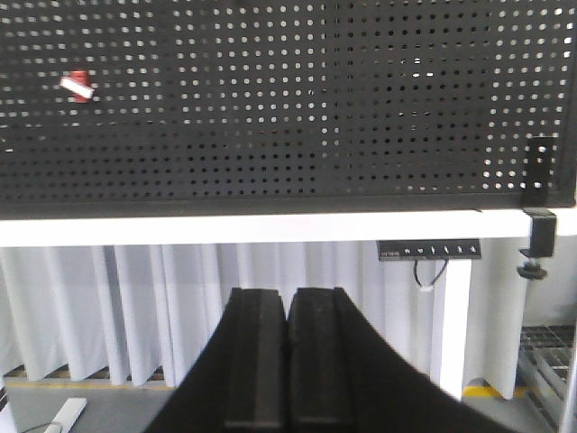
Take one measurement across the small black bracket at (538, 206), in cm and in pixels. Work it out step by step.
True size ≈ 18.3 cm
Edge pixels: (535, 279), (542, 137)
Size in pixels = sqrt((542 - 535)^2 + (279 - 137)^2) = 142 px
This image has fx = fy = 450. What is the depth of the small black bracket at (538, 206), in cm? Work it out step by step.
Depth = focal length * true size / size in pixels = 450 * 18.3 / 142 = 58.0 cm
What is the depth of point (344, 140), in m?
0.582
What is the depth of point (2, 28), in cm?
55.7
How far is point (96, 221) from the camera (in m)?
0.609
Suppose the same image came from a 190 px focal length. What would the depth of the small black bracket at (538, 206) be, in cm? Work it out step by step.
Depth = focal length * true size / size in pixels = 190 * 18.3 / 142 = 24.5 cm
